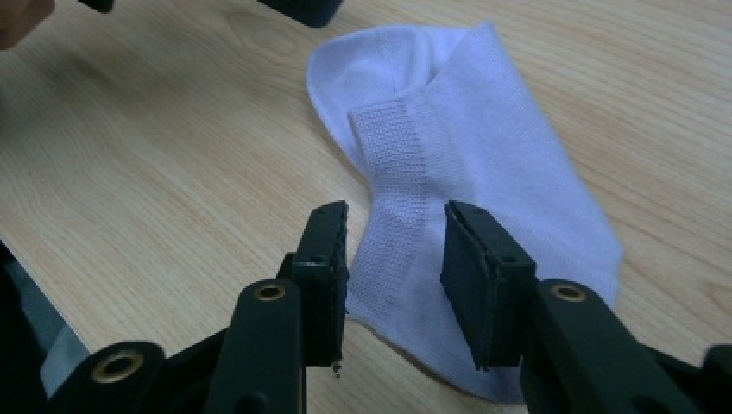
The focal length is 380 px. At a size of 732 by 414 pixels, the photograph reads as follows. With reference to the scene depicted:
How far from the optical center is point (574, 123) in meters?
0.137

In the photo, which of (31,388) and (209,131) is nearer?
(209,131)

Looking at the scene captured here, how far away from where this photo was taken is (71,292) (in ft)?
0.413

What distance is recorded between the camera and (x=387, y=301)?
11.5 cm

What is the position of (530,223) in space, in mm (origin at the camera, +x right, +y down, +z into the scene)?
(43, 4, 98)

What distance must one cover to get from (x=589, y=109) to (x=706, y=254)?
61mm

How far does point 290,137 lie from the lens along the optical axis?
0.477 ft

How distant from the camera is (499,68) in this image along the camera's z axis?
0.139 meters

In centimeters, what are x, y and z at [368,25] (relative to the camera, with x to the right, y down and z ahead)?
(0.1, -8.2, 16.8)

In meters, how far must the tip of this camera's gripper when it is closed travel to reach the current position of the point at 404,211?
0.008

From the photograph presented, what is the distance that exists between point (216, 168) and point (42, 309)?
14.7 centimetres

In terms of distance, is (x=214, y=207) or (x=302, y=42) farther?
(x=302, y=42)

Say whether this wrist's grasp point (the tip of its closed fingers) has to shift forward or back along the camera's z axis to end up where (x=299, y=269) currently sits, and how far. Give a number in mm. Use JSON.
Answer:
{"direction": "back", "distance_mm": 41}

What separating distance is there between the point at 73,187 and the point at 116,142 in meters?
0.023

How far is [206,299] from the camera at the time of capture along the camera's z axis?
12.1 centimetres

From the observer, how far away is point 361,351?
11.0 centimetres

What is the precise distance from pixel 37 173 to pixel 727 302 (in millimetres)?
242

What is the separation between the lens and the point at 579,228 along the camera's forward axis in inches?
3.83

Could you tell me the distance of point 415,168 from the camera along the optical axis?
0.393 feet

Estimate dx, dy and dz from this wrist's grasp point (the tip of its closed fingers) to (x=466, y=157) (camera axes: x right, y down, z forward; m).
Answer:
(0.026, -0.023, 0.017)

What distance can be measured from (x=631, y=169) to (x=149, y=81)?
195mm

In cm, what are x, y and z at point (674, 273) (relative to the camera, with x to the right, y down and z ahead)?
(9.3, 2.0, 11.2)

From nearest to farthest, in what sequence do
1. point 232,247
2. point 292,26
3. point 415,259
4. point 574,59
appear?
point 415,259 → point 232,247 → point 574,59 → point 292,26

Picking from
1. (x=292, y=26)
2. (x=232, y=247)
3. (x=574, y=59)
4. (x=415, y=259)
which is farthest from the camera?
(x=292, y=26)

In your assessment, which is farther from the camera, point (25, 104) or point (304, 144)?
point (25, 104)

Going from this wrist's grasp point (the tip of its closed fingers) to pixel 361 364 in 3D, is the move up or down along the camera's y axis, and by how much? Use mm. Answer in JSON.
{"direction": "down", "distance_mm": 39}

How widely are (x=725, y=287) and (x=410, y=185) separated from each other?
0.097 m
